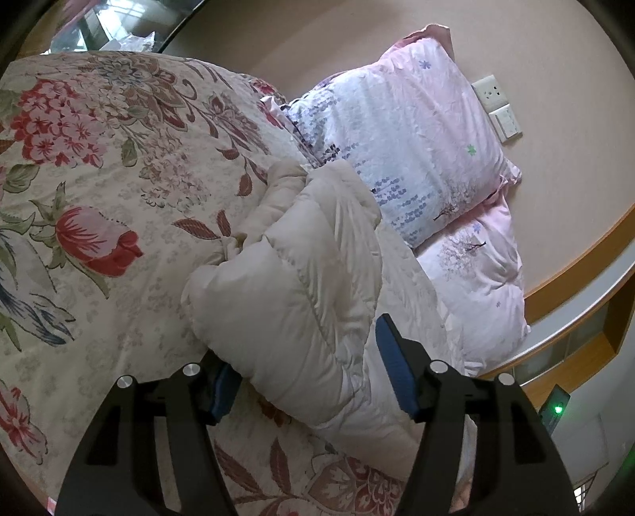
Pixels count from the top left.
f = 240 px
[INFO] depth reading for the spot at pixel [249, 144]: 245 mm.
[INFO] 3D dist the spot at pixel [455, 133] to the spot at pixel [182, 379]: 530 mm.
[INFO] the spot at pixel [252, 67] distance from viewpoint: 467 mm.
